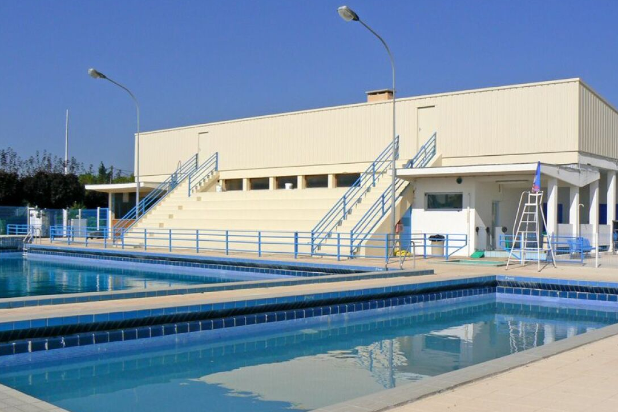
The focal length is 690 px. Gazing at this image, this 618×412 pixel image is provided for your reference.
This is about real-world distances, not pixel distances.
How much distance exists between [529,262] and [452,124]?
6.50m

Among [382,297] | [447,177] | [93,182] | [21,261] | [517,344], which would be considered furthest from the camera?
[93,182]

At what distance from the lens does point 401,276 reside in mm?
14472

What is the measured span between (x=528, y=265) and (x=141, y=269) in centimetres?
1153

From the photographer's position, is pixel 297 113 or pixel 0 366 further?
pixel 297 113

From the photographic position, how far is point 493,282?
1468 cm

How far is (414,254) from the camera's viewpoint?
16484 millimetres

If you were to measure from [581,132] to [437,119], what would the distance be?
485 centimetres

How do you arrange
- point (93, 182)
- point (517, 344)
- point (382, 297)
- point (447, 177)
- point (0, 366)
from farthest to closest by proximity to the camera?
point (93, 182) → point (447, 177) → point (382, 297) → point (517, 344) → point (0, 366)

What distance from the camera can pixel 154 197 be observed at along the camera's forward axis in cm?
3155

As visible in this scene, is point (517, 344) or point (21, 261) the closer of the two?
point (517, 344)

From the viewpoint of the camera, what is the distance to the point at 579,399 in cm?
533

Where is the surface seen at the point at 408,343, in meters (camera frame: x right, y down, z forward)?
(1.38, 1.92, 9.63)

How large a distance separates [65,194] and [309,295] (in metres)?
35.4

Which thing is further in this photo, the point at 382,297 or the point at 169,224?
the point at 169,224

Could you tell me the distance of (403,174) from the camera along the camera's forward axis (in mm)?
21535

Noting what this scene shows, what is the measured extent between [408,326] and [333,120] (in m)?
16.6

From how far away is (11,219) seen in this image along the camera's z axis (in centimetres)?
3478

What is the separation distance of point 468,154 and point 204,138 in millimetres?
14046

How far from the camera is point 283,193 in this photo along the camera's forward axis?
87.0 ft

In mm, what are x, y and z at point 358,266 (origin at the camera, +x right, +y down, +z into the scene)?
(1208, 1482, 17038)

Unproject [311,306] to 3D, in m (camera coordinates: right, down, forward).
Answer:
(0.04, 1.62, 11.21)

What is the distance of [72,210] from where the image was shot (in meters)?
35.8
